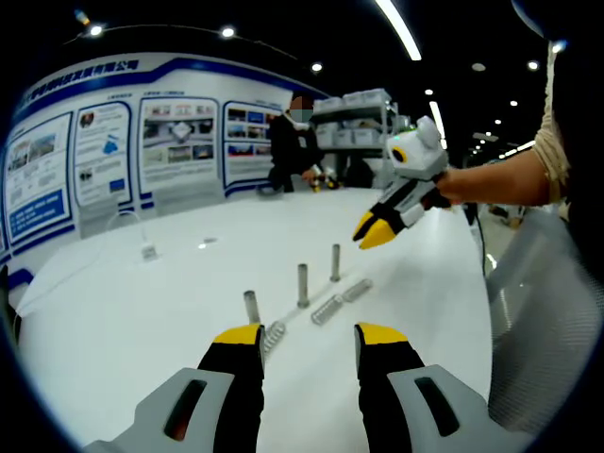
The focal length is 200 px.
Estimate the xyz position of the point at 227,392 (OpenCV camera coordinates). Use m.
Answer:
(-0.026, 0.053, 0.046)

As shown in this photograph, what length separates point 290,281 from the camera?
305mm

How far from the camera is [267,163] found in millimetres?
2583

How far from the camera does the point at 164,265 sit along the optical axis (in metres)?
0.339

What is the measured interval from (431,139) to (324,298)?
0.257m

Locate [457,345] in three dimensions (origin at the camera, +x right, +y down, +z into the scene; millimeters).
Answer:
(169, 127, 146)

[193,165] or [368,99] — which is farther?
[368,99]

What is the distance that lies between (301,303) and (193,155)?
219.2cm

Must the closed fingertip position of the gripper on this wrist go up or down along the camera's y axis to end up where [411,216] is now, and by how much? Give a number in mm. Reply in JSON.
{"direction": "up", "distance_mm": 78}

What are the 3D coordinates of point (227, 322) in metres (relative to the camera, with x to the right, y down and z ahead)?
(-0.094, 0.110, 0.212)

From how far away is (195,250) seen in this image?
423 millimetres

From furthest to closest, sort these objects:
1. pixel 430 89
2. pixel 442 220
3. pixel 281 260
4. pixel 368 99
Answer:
pixel 430 89 → pixel 368 99 → pixel 442 220 → pixel 281 260

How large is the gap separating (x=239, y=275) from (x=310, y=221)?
378 millimetres

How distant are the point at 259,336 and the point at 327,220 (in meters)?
0.595

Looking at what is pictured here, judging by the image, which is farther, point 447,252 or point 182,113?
point 182,113

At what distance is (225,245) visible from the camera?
453mm

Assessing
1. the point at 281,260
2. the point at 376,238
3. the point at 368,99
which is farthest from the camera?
the point at 368,99

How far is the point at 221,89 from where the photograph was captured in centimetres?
178.9

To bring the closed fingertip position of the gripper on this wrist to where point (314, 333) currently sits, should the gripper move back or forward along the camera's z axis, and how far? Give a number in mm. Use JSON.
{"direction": "forward", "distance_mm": 85}

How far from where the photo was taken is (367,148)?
7.657 ft

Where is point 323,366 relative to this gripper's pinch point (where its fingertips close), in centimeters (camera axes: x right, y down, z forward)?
(1.3, 6.8, 4.0)

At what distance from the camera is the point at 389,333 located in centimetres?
8.6

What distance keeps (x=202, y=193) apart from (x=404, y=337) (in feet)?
3.858

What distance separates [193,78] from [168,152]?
0.928m

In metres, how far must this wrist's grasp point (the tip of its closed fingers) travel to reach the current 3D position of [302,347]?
0.089

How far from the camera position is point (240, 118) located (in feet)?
6.933

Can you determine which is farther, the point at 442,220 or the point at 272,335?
the point at 442,220
